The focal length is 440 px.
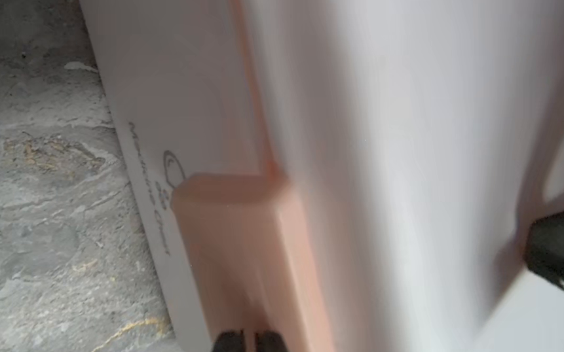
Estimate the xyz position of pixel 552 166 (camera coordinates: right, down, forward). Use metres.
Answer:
(0.075, -0.003, 0.128)

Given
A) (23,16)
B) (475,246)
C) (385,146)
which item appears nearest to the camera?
(385,146)

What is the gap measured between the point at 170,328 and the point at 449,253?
171mm

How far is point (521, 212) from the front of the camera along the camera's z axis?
12.0cm

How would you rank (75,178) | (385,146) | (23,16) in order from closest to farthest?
(385,146) < (23,16) < (75,178)

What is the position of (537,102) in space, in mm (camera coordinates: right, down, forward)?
(66, -19, 118)

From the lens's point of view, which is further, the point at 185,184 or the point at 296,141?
the point at 185,184

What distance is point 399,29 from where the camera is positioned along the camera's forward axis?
8.3 cm

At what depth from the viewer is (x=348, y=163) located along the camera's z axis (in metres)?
0.087

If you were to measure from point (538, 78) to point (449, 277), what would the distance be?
5.5 centimetres

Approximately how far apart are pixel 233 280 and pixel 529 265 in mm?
77

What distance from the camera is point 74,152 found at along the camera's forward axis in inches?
7.35

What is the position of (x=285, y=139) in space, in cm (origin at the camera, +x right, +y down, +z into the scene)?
(0.0, -0.8, 9.1)

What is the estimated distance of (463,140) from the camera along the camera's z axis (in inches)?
3.91

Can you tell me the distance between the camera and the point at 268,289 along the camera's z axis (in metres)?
0.100

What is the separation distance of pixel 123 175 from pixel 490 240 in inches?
6.12

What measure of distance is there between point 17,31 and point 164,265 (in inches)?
4.41

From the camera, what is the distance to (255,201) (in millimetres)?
95

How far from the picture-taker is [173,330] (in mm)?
227

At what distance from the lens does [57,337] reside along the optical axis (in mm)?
196

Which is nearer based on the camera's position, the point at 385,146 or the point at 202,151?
the point at 385,146

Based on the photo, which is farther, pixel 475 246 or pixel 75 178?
pixel 75 178

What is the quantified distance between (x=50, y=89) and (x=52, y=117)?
11 millimetres
